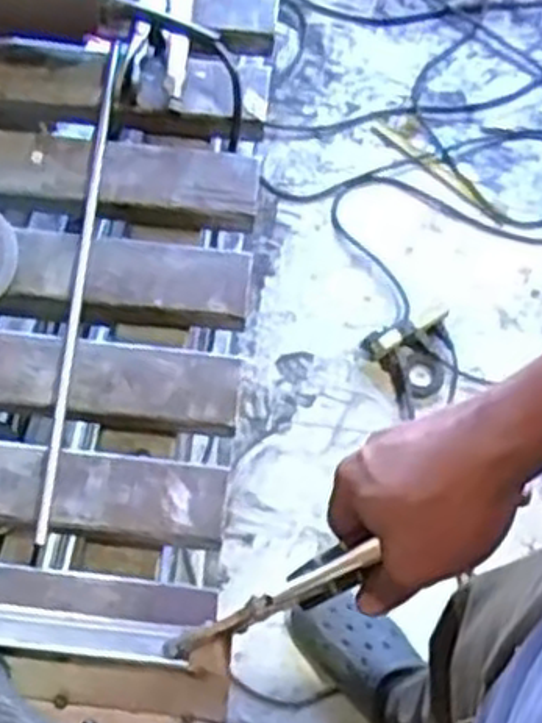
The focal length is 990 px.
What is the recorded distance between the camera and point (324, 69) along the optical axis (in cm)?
180.7

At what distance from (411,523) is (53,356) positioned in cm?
25.3

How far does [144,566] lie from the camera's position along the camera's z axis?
60.5 centimetres

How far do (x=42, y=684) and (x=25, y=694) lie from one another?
1.1 centimetres

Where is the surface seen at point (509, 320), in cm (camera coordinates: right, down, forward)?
(37.8, -6.1, 164.5)

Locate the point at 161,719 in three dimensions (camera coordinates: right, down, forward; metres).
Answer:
(-0.061, 0.201, 0.539)

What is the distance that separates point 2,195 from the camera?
2.207 feet

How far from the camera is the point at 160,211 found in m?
0.683

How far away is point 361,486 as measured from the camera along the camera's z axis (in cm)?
52.4

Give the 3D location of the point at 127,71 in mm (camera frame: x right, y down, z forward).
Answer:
(-103, -203, 713)

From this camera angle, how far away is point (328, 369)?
1578 millimetres

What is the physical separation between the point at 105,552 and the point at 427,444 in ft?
0.722

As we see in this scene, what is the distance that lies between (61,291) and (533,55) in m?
1.401

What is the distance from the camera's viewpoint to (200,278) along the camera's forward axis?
0.654 metres

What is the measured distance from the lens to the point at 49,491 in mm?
585

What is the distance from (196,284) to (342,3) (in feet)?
4.418

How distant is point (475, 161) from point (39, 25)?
1.170 metres

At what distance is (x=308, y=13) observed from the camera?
1831 millimetres
